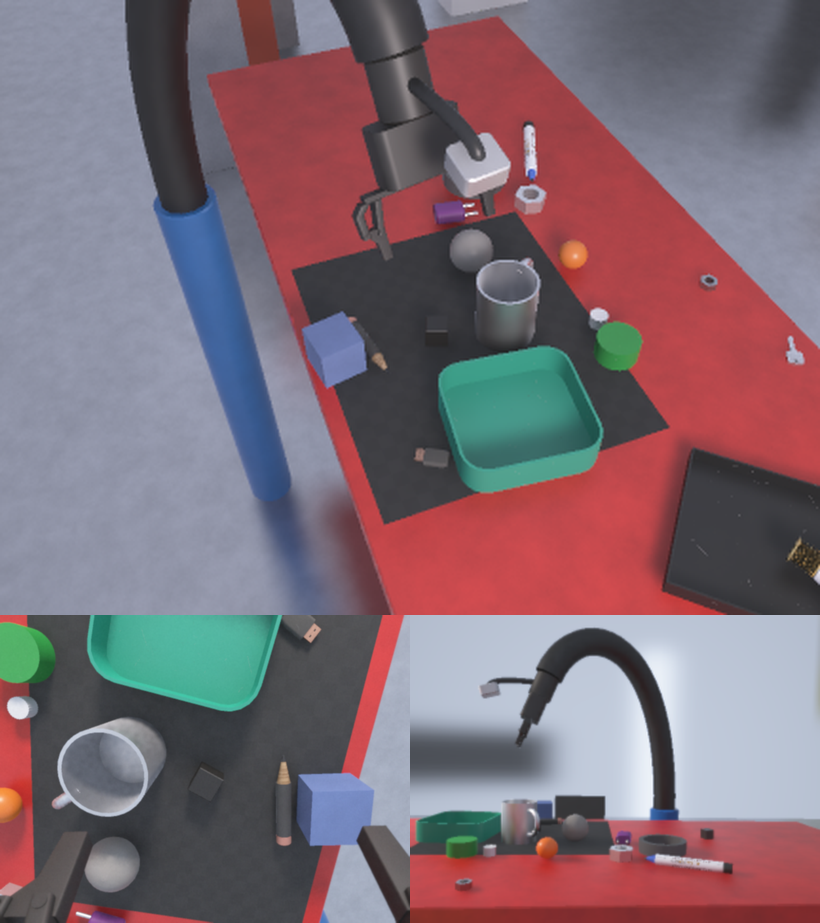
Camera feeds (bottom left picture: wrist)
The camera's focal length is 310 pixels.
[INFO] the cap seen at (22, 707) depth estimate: 30.3 cm
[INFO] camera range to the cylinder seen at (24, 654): 27.7 cm
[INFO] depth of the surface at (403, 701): 102.5 cm
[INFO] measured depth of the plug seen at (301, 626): 27.8 cm
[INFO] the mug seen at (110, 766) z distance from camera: 32.7 cm
